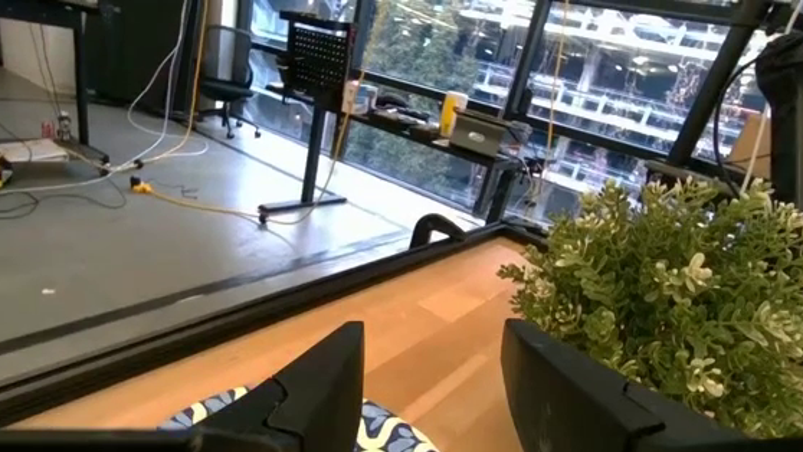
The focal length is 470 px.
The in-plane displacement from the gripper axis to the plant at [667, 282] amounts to 128 mm right and 33 mm down.
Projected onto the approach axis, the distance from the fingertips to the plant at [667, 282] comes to 120 mm.
